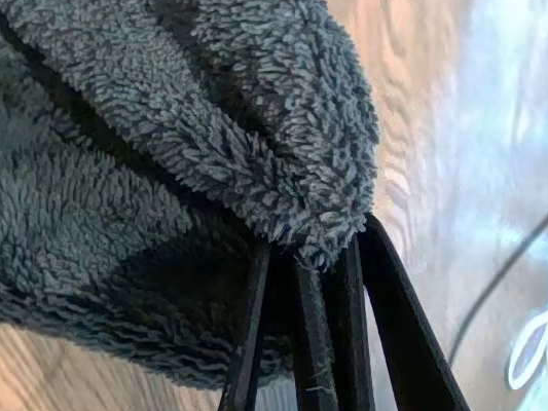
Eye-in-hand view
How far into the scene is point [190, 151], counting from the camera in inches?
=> Its depth is about 5.3 inches.
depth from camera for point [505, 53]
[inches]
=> It's 24.3 inches away.
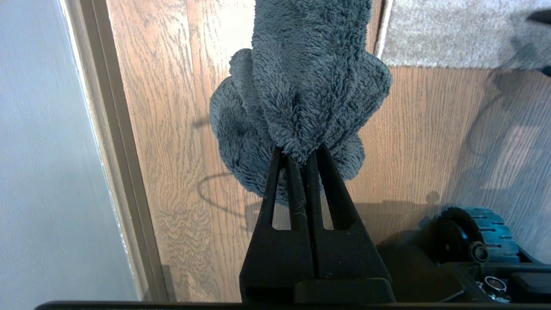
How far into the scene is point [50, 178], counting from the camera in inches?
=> Its depth is about 14.5 inches.
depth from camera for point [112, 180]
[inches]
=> It's 18.7 inches away.
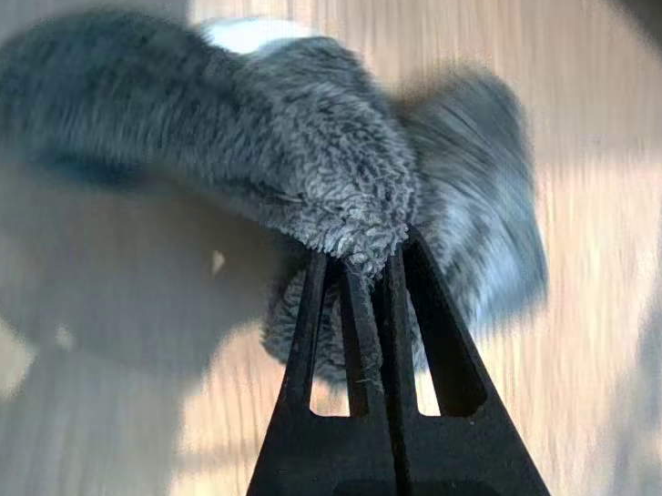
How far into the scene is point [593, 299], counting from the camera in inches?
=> Its depth is about 12.4 inches.
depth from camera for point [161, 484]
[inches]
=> It's 9.2 inches away.
